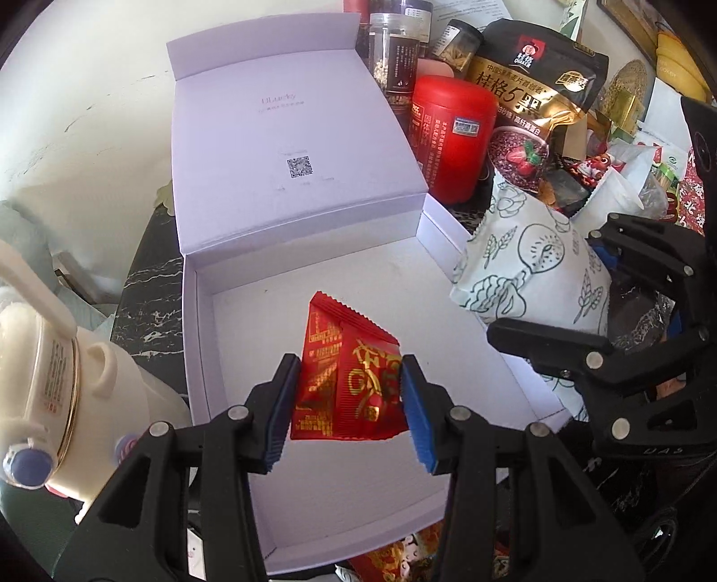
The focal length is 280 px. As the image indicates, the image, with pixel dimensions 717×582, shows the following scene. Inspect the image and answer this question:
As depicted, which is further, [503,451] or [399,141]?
[399,141]

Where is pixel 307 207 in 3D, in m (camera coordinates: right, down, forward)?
(-0.034, -0.064, 0.213)

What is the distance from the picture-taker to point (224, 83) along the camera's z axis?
0.212 m

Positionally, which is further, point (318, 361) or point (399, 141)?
point (399, 141)

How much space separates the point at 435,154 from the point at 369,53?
0.152m

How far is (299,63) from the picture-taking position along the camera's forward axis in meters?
0.232

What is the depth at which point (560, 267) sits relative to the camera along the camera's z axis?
80 millimetres

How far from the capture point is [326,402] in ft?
0.330

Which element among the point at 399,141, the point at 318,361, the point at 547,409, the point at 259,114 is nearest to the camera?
the point at 318,361

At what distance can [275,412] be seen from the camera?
0.256ft

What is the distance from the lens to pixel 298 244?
9.09 inches

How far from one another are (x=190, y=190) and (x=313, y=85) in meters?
0.166

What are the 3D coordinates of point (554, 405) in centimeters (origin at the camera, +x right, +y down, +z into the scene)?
(15.0, 8.7, 14.7)

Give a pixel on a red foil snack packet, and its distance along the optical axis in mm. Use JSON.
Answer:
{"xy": [350, 376], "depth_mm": 104}

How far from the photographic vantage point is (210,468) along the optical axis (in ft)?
0.167

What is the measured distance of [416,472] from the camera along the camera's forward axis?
0.491 ft

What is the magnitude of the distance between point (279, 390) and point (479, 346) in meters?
0.178

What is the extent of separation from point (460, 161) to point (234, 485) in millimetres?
331
